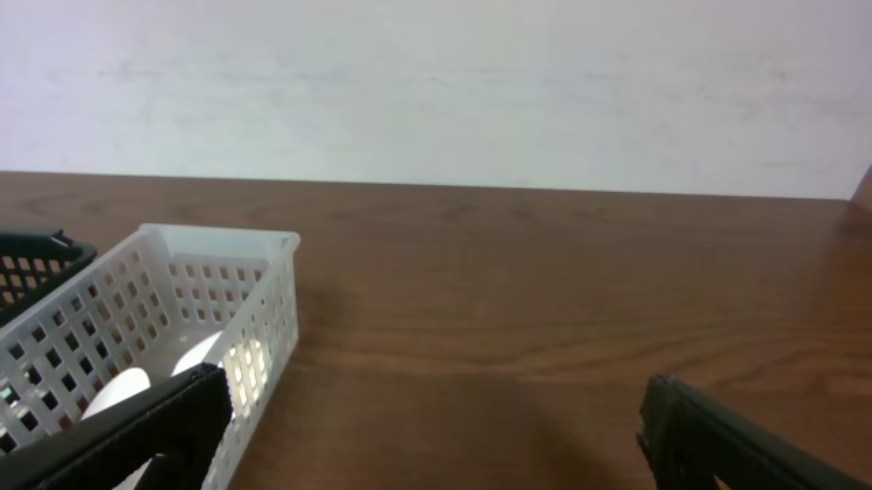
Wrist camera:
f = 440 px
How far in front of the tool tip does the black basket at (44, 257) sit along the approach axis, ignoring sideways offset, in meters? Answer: Close to 0.202m.
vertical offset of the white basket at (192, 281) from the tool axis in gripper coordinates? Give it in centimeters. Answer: It's 9.3cm down.
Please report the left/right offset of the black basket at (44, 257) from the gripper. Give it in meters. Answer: It's 0.274m to the left.
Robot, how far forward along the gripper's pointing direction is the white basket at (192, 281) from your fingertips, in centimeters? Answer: 21.8cm.
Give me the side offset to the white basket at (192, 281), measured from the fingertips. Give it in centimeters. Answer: 18.2cm to the left.
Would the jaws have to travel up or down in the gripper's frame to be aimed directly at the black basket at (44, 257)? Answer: The gripper should go down.
